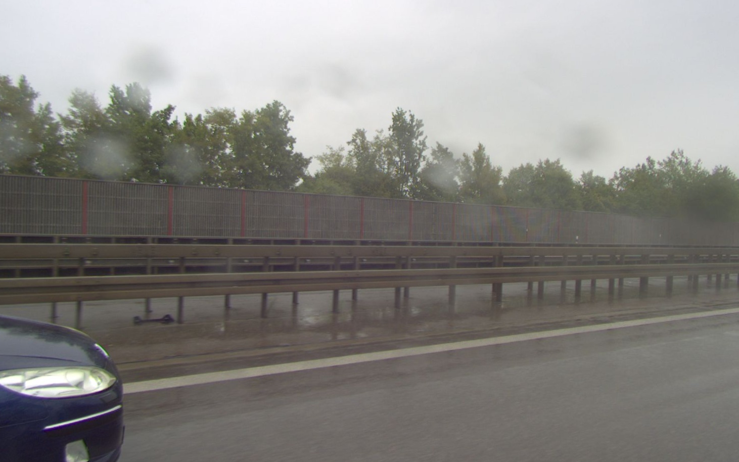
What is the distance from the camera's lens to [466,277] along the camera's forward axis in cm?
990

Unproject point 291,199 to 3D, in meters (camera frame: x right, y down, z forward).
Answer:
(-4.68, -1.79, 29.71)

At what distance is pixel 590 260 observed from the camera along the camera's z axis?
1466cm

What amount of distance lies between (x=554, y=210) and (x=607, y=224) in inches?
323

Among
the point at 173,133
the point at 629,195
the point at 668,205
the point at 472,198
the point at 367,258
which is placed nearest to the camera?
the point at 367,258

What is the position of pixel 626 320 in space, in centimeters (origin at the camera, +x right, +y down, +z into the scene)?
(444, 149, 885)

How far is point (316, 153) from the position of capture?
36.7m

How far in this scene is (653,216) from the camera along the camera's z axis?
53884mm

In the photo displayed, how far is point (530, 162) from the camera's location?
4909 cm

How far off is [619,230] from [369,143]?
91.8ft

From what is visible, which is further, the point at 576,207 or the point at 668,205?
the point at 668,205

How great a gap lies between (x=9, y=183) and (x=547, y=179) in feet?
132

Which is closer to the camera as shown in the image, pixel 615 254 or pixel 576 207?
pixel 615 254

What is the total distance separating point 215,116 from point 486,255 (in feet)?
67.0

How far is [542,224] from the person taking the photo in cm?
4263

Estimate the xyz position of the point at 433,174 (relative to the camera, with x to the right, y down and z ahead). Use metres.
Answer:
(5.11, -4.34, 40.01)

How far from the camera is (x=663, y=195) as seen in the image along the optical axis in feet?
192

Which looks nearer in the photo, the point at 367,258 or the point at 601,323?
the point at 601,323

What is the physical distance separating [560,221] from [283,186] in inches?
992

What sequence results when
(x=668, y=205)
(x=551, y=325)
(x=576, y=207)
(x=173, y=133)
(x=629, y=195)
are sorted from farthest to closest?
(x=668, y=205) → (x=629, y=195) → (x=576, y=207) → (x=173, y=133) → (x=551, y=325)

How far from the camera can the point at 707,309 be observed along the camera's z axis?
10352mm

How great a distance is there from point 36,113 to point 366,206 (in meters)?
19.7

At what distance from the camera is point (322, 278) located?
819cm
